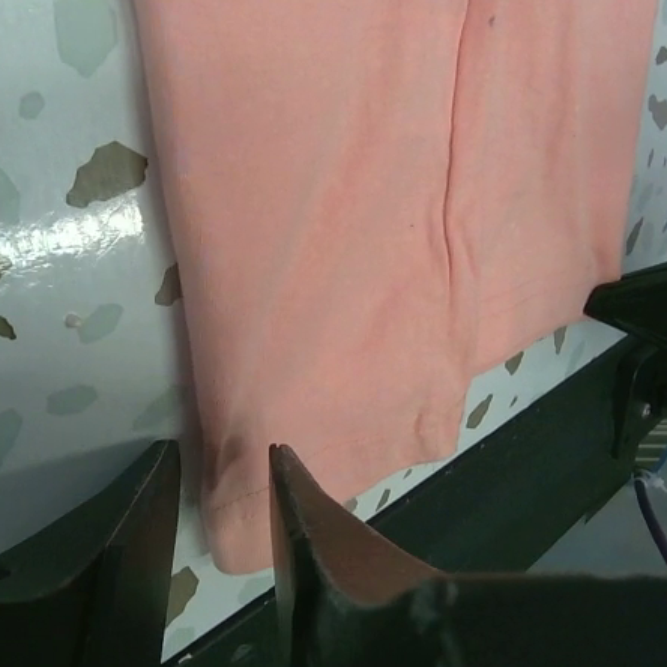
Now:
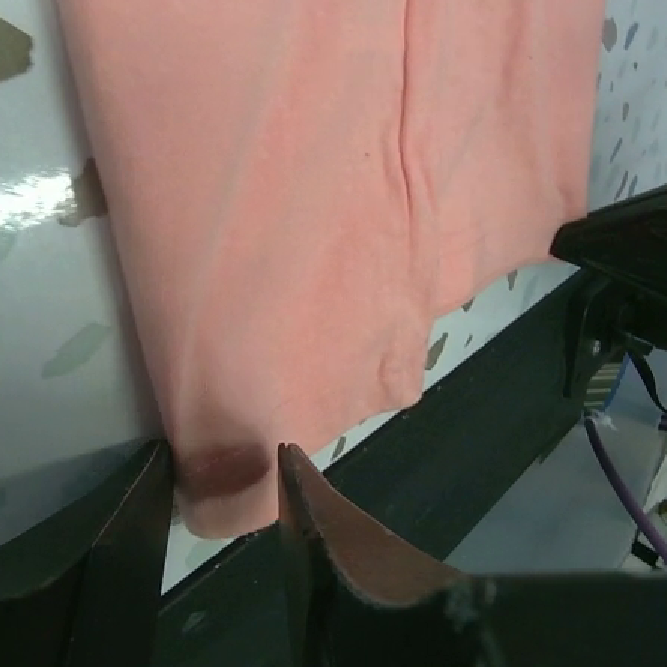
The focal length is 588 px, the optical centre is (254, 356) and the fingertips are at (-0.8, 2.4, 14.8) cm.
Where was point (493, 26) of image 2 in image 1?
[540, 108]
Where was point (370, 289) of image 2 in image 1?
[410, 348]
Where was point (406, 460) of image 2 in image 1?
[447, 513]
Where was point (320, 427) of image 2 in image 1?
[357, 475]
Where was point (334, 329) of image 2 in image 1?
[374, 384]
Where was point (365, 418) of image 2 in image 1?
[401, 468]
